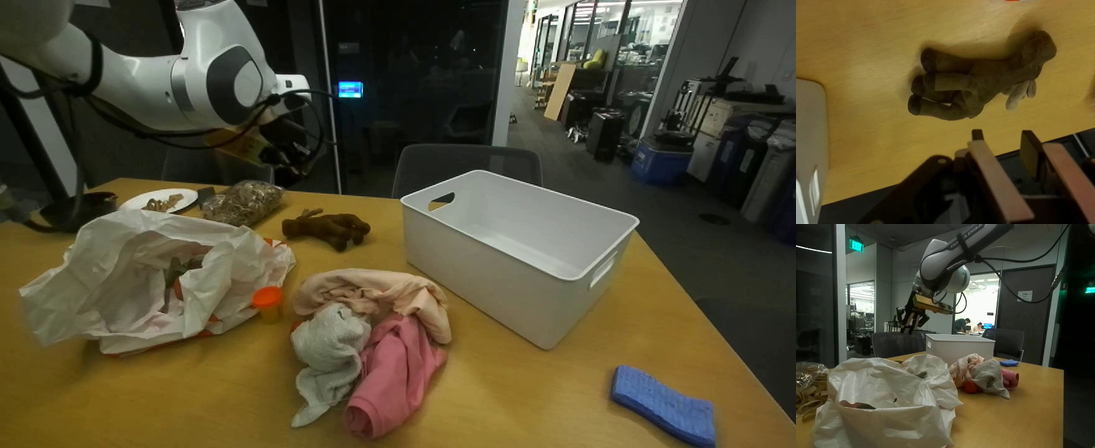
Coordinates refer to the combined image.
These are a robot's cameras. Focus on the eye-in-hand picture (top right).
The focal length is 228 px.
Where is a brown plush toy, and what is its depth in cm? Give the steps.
Pixel: (979, 79)
Edge pixels: (910, 88), (1042, 68)
Apparent size = √((1042 - 910)² + (88 - 68)²) = 134 px
Actual size ≈ 20.1 cm
Distance from the camera = focal length × actual size / apparent size = 228 × 20.1 / 134 = 34.2 cm
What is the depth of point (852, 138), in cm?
44.7
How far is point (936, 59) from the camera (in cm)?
32.5
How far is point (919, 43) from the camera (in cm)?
32.0
